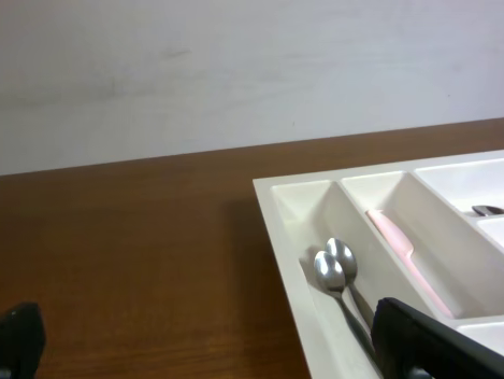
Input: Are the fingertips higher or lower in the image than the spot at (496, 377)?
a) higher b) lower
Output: a) higher
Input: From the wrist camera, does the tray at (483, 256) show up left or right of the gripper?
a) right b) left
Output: a) right
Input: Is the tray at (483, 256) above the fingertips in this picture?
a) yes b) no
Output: a) yes
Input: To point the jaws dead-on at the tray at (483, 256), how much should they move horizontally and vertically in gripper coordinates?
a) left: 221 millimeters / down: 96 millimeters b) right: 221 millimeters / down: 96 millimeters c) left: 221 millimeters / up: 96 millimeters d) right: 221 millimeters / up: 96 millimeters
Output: b) right: 221 millimeters / down: 96 millimeters
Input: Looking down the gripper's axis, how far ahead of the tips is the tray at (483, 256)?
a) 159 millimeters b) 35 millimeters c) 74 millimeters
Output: a) 159 millimeters
